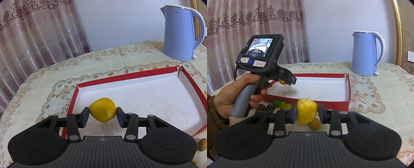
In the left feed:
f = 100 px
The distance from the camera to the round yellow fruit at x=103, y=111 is 13.6 cm.
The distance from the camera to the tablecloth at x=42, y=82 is 42.7 cm.
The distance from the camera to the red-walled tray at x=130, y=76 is 25.2 cm.
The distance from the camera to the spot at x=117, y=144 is 5.4 cm.
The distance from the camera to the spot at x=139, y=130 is 16.2 cm.
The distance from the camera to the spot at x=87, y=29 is 107.9 cm.
